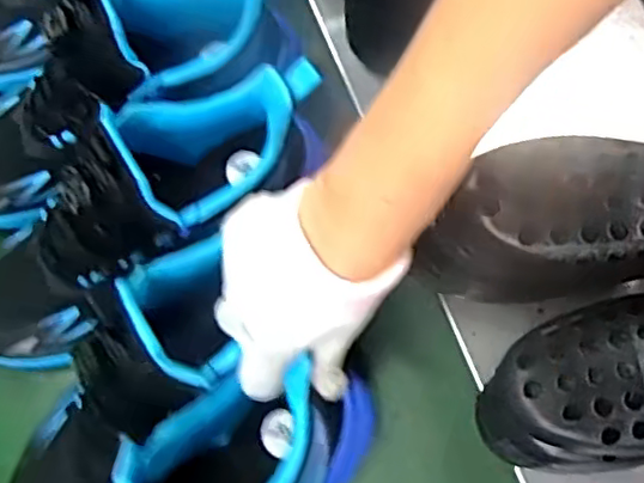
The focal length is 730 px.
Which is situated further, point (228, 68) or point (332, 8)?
point (332, 8)

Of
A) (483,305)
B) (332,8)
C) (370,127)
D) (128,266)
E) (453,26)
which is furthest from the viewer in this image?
(332,8)

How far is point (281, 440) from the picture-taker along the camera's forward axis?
1.497 ft

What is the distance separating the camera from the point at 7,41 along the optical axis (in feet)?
1.74

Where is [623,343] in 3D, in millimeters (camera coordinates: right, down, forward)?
(160, 55, 380)

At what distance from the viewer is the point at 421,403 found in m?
0.50

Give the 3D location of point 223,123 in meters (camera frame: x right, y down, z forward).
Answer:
(-0.064, -0.077, 0.482)

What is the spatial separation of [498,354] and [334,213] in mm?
204

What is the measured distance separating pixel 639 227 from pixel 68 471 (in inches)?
13.81

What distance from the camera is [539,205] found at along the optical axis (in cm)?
38.0

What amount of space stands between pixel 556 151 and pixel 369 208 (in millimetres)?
130

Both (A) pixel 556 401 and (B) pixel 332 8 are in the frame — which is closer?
(A) pixel 556 401

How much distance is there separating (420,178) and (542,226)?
9.4 cm

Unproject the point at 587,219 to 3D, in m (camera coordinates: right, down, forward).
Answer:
(0.139, -0.012, 0.374)

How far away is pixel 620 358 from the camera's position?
1.241 ft

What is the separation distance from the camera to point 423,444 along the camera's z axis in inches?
19.46

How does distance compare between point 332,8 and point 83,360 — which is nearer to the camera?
point 83,360

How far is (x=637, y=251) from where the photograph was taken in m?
0.37

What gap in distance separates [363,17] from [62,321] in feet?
0.90

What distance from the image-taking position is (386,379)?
1.641 ft

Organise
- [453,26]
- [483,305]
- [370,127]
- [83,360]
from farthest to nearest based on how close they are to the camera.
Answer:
[483,305] > [83,360] > [370,127] > [453,26]

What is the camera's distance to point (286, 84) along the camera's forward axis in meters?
0.44

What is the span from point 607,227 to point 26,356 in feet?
1.20
